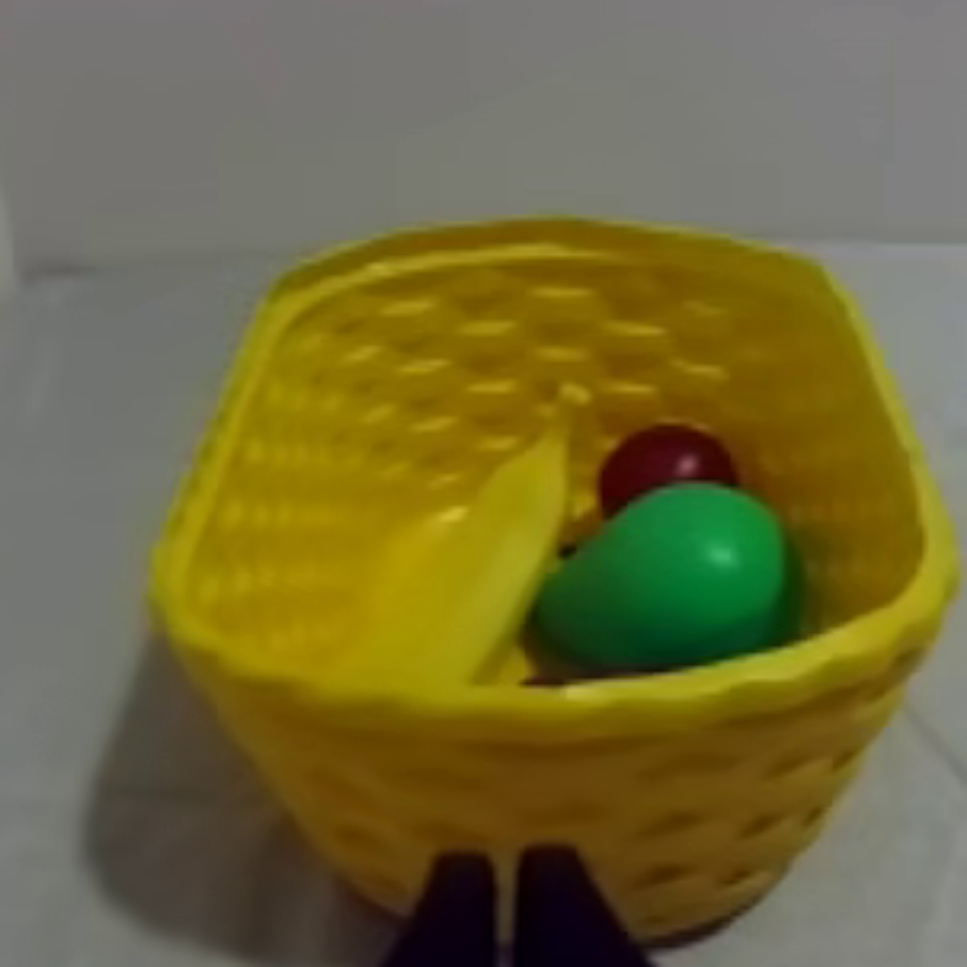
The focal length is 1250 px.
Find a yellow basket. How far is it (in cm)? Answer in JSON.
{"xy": [360, 728], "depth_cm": 24.4}
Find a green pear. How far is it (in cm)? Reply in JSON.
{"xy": [674, 577], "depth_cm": 33.9}
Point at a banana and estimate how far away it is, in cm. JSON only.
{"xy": [456, 568], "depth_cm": 38.6}
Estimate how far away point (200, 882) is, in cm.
32.8
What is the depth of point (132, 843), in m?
0.343
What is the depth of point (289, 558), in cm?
35.6
